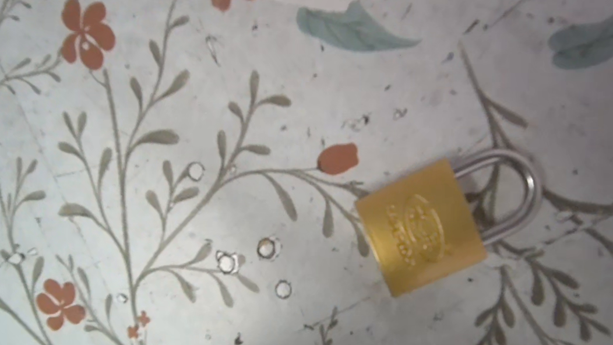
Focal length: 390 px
What's the biggest dimension of the brass padlock at pixel [427, 242]? Reply in plain English.
The actual length of the brass padlock at pixel [427, 242] is close to 4.5 centimetres.
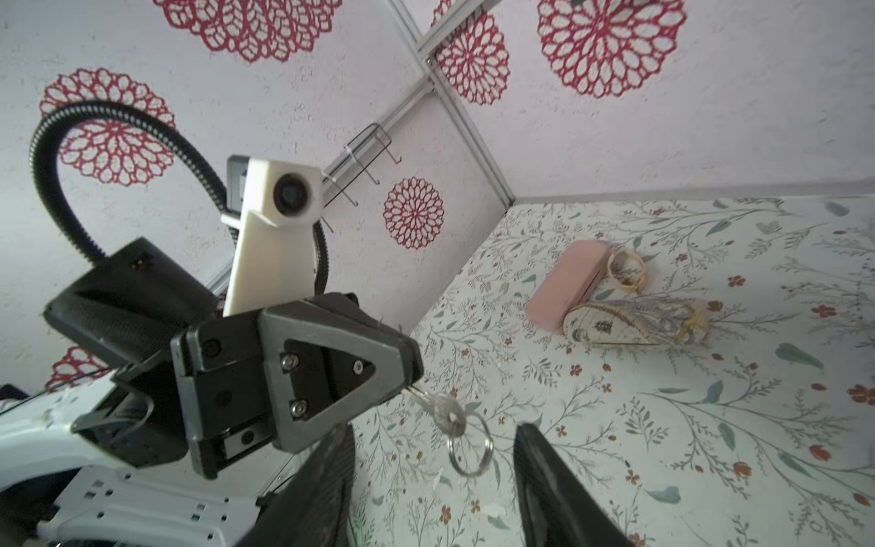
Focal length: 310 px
What's the biggest dimension of the pink case at pixel [579, 270]? Reply in plain English.
The actual length of the pink case at pixel [579, 270] is close to 16.8 centimetres.
